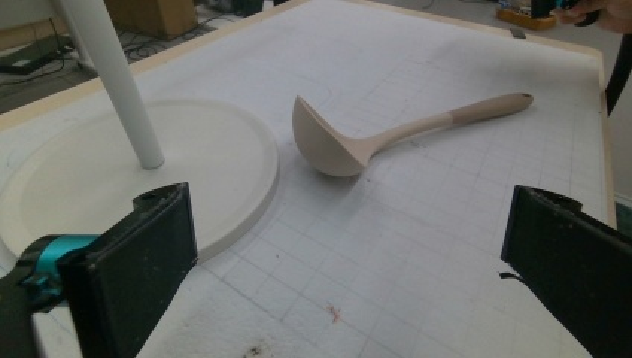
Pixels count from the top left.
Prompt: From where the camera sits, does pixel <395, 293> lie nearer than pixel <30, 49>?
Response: Yes.

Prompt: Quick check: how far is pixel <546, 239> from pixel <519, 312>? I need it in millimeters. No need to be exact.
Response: 150

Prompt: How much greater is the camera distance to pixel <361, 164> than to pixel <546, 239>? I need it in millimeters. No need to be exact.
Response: 180

